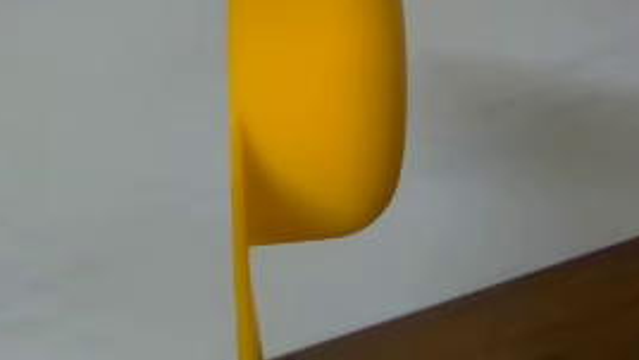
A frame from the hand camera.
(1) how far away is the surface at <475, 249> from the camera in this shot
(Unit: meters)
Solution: 0.525 m
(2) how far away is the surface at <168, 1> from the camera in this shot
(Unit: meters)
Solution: 0.396 m
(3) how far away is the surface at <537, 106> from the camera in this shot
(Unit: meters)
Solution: 0.462 m
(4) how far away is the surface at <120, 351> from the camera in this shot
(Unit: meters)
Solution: 0.548 m
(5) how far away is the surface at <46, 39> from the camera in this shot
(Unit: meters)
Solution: 0.399 m
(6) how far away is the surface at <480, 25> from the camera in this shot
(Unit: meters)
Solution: 0.426 m
